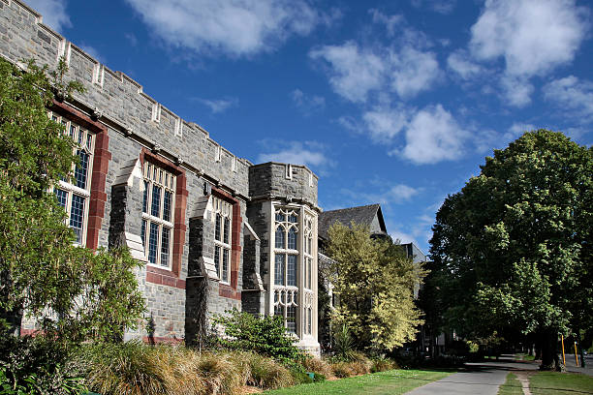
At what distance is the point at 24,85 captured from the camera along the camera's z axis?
344 inches

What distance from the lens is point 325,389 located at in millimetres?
12766

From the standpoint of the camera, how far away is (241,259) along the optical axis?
18828mm

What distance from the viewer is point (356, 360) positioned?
73.6 ft

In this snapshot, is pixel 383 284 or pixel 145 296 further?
pixel 383 284

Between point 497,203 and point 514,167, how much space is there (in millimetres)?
2272

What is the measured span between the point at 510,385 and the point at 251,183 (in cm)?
1201

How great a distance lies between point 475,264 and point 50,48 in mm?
23474

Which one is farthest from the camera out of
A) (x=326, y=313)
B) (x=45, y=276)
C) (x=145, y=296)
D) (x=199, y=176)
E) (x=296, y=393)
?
(x=326, y=313)

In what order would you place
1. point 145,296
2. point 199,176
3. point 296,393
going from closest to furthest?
point 296,393
point 145,296
point 199,176

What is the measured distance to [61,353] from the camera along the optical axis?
8.16m

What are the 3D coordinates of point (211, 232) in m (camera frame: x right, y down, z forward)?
(-2.83, 1.18, 16.58)

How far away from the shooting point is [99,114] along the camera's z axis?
496 inches

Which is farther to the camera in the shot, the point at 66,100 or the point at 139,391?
the point at 66,100

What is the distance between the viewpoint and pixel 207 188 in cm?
1747

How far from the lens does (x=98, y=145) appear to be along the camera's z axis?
12.9 m

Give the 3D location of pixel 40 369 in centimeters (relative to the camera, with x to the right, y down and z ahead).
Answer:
(-391, 262, 758)

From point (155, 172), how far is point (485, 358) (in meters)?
48.2

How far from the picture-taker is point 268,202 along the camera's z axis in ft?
64.3

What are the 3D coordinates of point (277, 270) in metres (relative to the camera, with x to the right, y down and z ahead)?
(-0.74, 2.87, 19.50)

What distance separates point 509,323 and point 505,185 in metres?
7.31

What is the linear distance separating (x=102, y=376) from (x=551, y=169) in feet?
78.7

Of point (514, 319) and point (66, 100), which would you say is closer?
point (66, 100)
